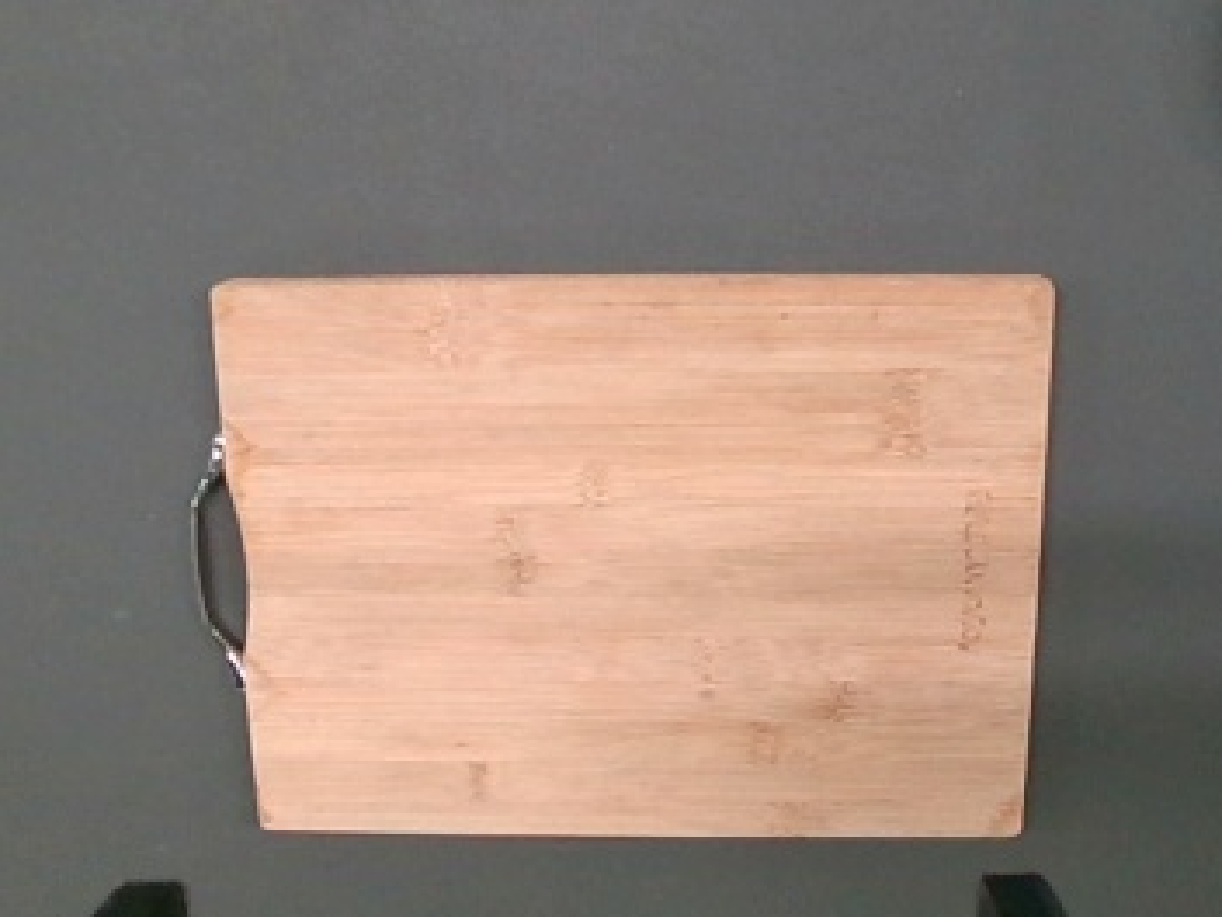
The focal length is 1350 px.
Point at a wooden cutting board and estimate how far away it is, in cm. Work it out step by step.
Pixel: (619, 554)
Edges: (248, 557), (1036, 557)
Size in pixels = 1036 - 248 = 788 px
True size ~ 32.4 cm
Distance from the camera = focal length * true size / size in pixels = 1350 * 32.4 / 788 = 55.5 cm
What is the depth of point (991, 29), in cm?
51.1
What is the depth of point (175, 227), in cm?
53.6
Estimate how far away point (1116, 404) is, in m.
0.54
